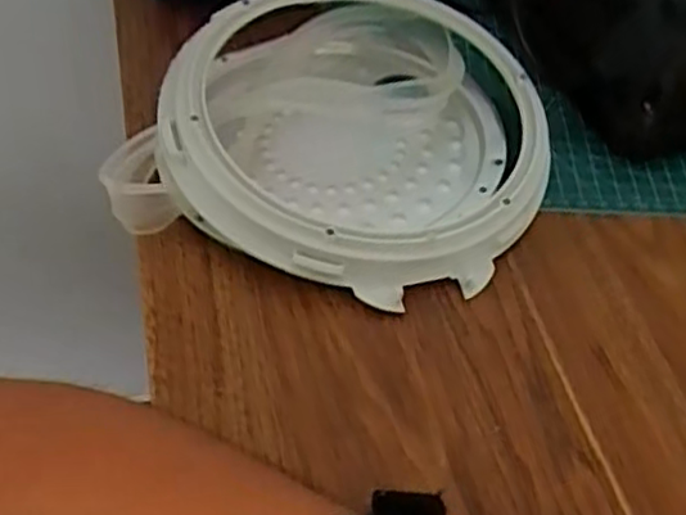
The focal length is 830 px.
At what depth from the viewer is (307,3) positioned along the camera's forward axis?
501 mm

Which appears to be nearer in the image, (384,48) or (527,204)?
(527,204)

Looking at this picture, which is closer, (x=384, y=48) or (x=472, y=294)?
(x=472, y=294)

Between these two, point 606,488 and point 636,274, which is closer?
point 606,488

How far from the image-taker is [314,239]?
372 millimetres

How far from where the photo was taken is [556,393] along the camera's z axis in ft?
1.152

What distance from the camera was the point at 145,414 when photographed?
287 millimetres

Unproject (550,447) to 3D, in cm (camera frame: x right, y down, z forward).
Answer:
(8.4, 7.7, 33.6)

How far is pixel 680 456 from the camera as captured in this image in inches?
13.25

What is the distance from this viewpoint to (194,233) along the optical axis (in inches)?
15.98

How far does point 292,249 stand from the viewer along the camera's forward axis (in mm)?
372

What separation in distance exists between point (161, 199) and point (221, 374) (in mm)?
98

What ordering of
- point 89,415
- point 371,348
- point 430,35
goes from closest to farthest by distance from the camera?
point 89,415
point 371,348
point 430,35

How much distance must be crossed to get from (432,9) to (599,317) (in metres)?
0.238

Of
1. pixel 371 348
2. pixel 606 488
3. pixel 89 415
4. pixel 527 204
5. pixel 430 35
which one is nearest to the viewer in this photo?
pixel 89 415

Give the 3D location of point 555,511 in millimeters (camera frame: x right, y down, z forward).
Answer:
(82, 98, 321)

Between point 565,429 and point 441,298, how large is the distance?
0.268ft

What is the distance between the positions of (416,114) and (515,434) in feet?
0.598

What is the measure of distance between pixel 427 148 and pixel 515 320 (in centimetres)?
11.5

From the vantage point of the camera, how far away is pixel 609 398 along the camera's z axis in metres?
0.351

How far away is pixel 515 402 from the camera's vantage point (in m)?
0.349

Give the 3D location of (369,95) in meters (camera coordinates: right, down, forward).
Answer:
(0.013, -0.082, 0.424)

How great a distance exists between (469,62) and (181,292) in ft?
0.732
